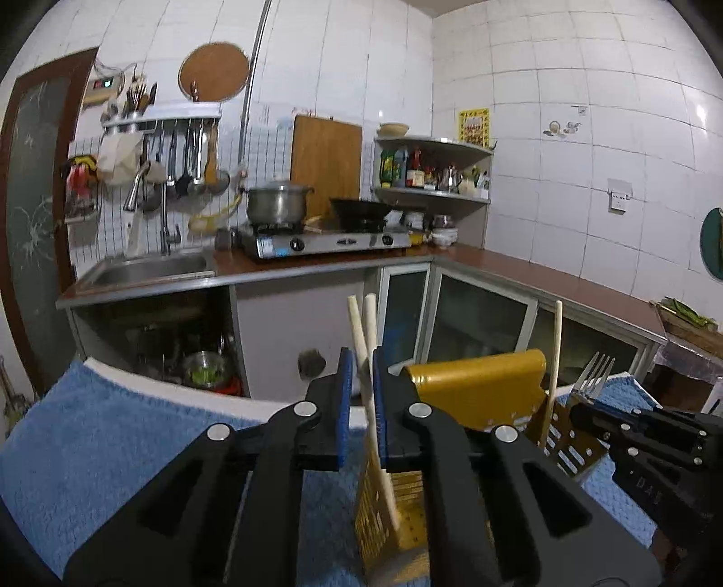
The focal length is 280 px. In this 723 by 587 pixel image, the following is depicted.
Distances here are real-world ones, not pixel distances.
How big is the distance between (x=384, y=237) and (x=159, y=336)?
108.1cm

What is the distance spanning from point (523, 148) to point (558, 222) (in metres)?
0.486

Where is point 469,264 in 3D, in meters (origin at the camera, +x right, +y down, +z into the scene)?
(0.471, -0.102, 1.157)

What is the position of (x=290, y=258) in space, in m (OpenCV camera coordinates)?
(-0.255, -0.107, 0.985)

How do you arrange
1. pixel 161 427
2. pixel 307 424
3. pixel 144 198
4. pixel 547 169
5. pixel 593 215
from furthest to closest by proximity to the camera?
pixel 547 169 → pixel 593 215 → pixel 144 198 → pixel 161 427 → pixel 307 424

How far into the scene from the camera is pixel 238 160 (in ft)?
3.780

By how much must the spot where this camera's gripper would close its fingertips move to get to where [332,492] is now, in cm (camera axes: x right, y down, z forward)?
(-2.6, 15.5, 7.7)

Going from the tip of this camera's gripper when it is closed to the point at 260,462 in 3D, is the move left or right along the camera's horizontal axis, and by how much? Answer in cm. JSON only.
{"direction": "left", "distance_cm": 2.4}

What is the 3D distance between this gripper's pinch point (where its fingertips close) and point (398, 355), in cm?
131.1

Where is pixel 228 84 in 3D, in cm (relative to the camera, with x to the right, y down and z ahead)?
(-64.0, -98.5, 96.6)

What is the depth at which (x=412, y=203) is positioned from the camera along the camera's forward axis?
178.5 cm

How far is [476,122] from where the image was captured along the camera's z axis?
59.18 inches

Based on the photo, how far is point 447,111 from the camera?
166.4cm

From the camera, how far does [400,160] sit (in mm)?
1568

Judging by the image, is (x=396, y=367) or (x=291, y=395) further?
(x=396, y=367)

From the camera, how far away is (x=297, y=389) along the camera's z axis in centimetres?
113.6

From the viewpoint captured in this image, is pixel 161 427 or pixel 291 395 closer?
pixel 161 427

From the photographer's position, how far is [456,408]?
5.88 inches

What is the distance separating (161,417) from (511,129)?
193.9cm

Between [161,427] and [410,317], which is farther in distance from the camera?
[410,317]

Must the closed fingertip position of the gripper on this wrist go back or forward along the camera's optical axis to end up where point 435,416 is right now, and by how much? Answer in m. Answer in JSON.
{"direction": "back", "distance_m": 0.057}

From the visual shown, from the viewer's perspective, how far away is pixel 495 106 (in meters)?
1.358

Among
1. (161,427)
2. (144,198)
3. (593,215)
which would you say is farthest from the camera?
(593,215)

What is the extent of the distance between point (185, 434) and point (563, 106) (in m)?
1.944

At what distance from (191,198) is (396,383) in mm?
1321

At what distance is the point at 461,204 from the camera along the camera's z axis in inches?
67.37

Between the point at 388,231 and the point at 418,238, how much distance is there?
0.898 feet
